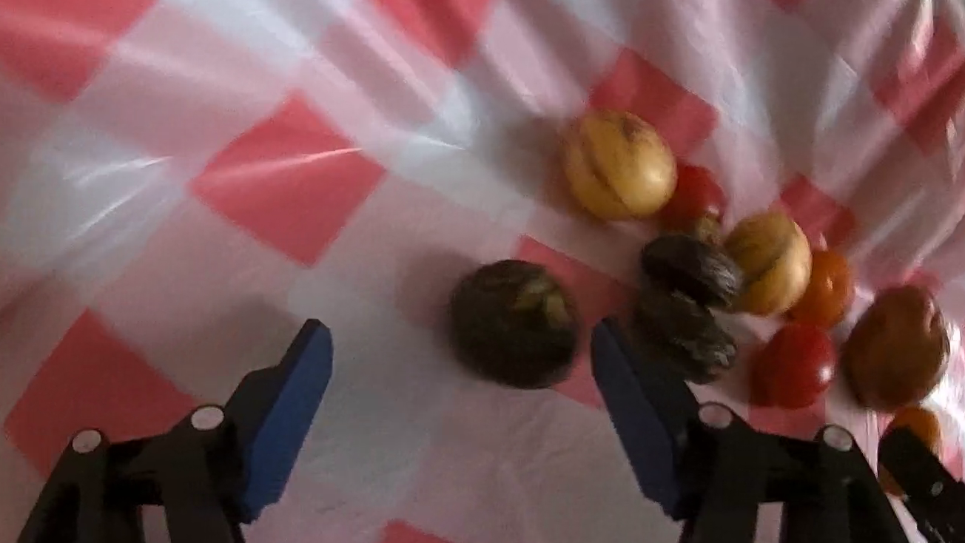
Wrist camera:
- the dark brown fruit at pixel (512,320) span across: 4 cm
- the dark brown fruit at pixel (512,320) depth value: 12 cm
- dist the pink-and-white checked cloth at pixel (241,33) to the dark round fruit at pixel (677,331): 17 cm
